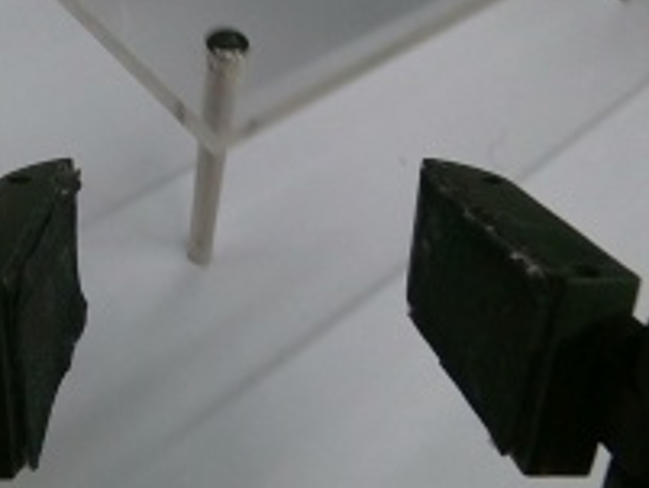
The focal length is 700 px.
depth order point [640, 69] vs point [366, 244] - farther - point [640, 69]
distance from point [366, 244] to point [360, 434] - 0.05 metres
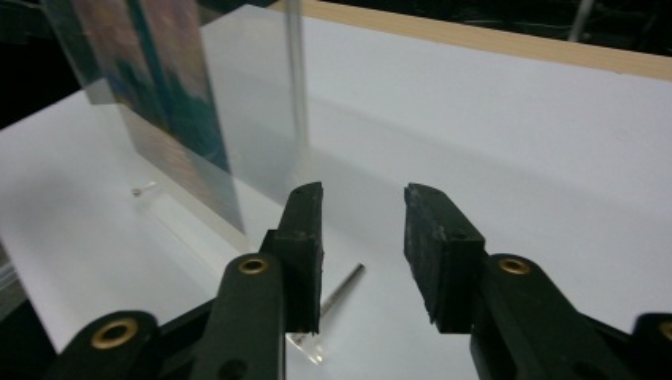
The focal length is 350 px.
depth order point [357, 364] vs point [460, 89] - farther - point [460, 89]
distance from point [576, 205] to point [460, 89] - 0.18 metres
